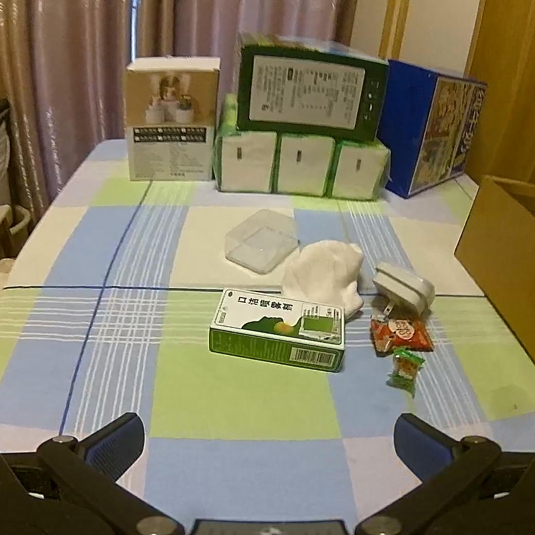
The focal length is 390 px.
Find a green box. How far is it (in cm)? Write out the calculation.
Location: (253, 325)
Endpoints: (214, 318), (344, 340)
Span in pixels = sqrt((344 - 214)^2 + (340 - 318)^2) = 132 px
Physical span ≈ 11.3 cm
Distance from the camera = focal length * physical span / span in pixels = 390 * 11.3 / 132 = 33.4 cm
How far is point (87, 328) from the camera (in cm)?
34.1
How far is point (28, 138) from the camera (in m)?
1.201
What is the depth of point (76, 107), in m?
1.219
